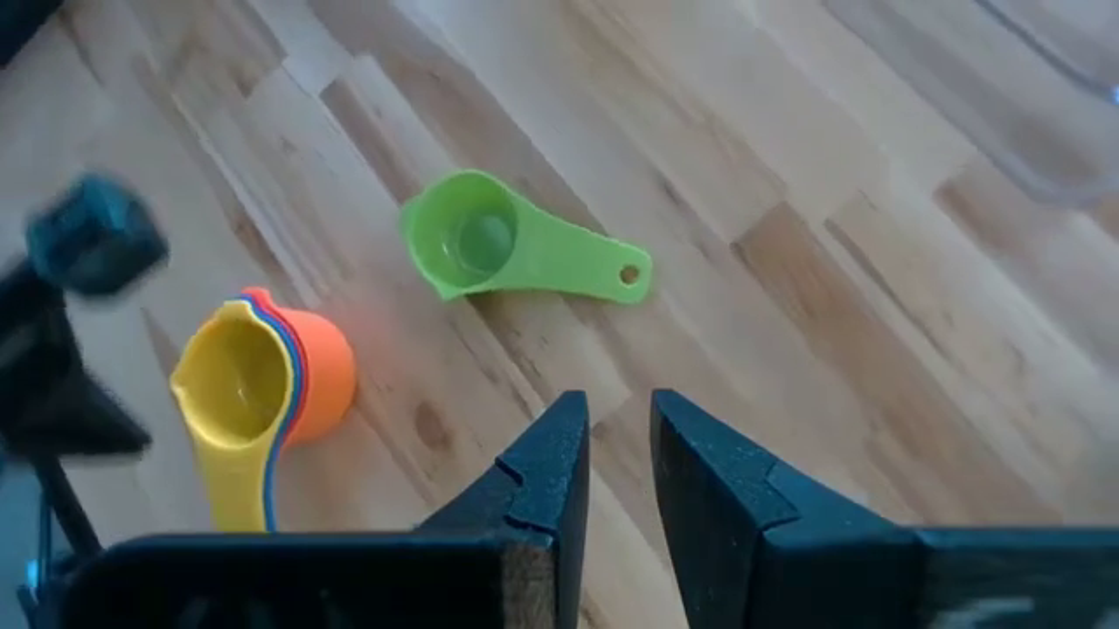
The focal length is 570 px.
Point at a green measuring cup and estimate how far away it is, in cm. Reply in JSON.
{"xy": [492, 243], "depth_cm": 33.2}
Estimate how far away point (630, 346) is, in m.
0.313
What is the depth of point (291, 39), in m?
0.383
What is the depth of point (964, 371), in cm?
27.3
